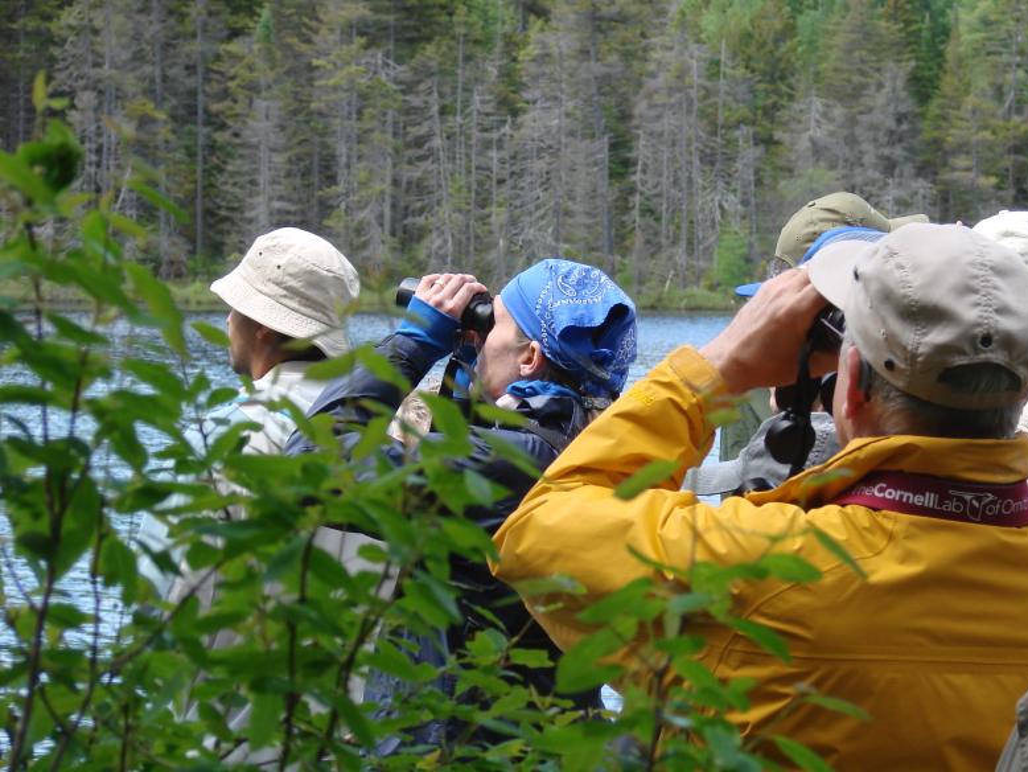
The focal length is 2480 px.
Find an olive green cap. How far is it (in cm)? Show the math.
Pixel: (830, 220)
Edges: (780, 235), (922, 214)
Apparent size = sqrt((922 - 780)^2 + (235 - 214)^2) = 144 px
Actual size ≈ 25.9 cm
Depth = focal length * actual size / apparent size = 2480 * 25.9 / 144 = 446.1 cm
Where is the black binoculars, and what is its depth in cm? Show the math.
Pixel: (469, 313)
Edges: (397, 288), (492, 319)
Apparent size = sqrt((492 - 397)^2 + (319 - 288)^2) = 100 px
Actual size ≈ 14.3 cm
Depth = focal length * actual size / apparent size = 2480 * 14.3 / 100 = 354.6 cm
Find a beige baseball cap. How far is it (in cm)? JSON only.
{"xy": [938, 309], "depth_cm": 257.8}
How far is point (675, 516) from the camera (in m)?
2.571
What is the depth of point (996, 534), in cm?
261.3
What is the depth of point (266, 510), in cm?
219.3
